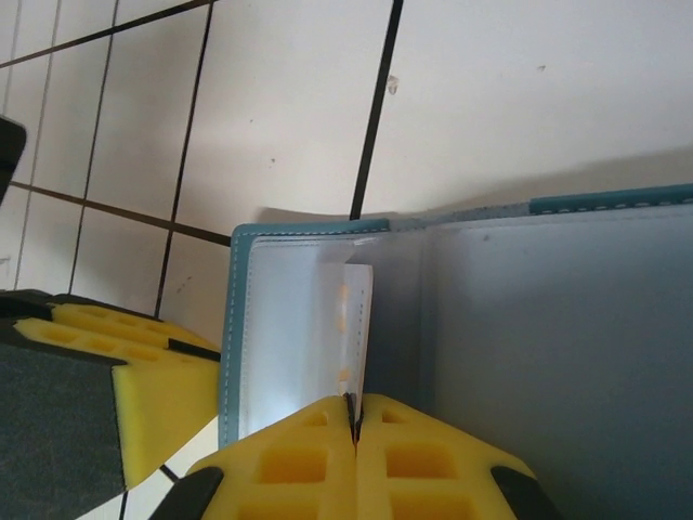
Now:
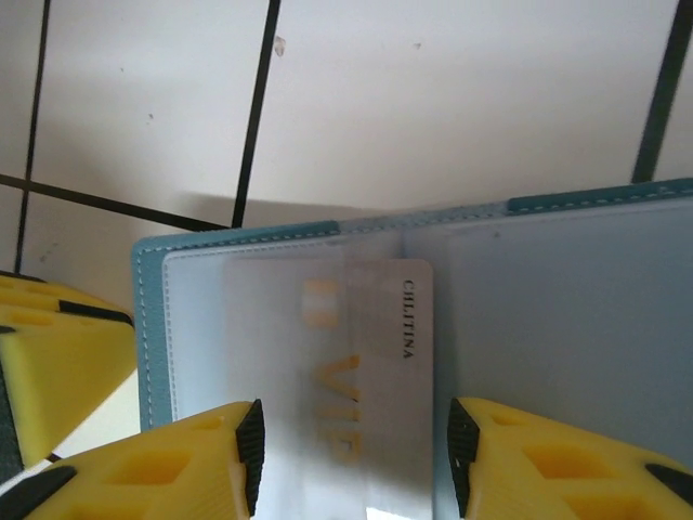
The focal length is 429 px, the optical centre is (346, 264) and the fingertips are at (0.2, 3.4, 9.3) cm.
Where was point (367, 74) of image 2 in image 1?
[483, 104]
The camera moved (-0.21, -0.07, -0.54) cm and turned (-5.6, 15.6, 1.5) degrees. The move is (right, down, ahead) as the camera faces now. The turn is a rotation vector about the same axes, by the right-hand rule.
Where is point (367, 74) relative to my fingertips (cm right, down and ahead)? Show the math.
Same point in image 1: (483, 104)
Lens distortion: small
Without the rotation = (483, 104) rotated by (5.6, -15.6, -1.5) degrees = (360, 61)
Shift in y = 61 − 74 = -13 px
Pixels from centre = 61 − 264 = -203 px
Depth = (focal length × move down − pixels from centre × move ahead) ÷ shift = (429 × (-0.07) − (-203) × (-0.54)) ÷ (-13) = (-30.03 − 109.62) ÷ (-13) = -139.65 ÷ (-13) = 10.7 cm
Right of the camera = (x − centre x) × depth ÷ focal length = (367 − 346) × 10.7 ÷ 429 = 0.5 cm
Down from the camera = (y − centre y) × depth ÷ focal length = (74 − 264) × 10.7 ÷ 429 = -4.7 cm
Offset = (right, down, depth) − fingertips = (0.5, -4.7, 10.7) − (0.2, 3.4, 9.3) = (0.3, -8.1, 1.4) cm
Between the fingers? no
